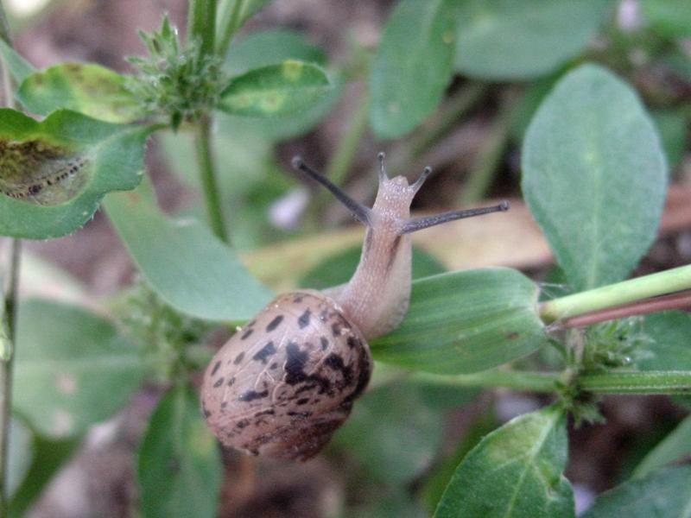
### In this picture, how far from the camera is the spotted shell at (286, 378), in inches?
Maybe 3.2 inches.

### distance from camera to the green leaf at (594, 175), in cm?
9.2 centimeters.

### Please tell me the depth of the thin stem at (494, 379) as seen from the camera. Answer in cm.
8.9 centimeters, roughly.

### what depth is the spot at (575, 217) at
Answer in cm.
Close to 9.0 centimeters.

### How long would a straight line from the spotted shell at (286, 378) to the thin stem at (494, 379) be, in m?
It's about 0.018 meters.

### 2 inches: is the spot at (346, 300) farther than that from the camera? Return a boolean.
true

